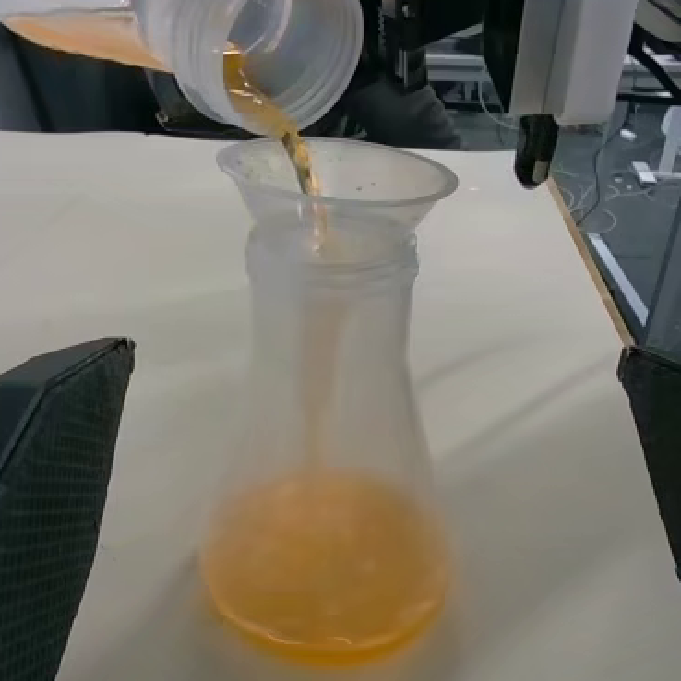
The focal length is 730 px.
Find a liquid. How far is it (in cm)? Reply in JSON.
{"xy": [296, 597], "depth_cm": 22.3}
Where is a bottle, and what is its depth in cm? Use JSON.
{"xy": [185, 24], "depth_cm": 17.7}
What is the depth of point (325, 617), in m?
0.219
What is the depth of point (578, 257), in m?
0.483
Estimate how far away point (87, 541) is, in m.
0.081
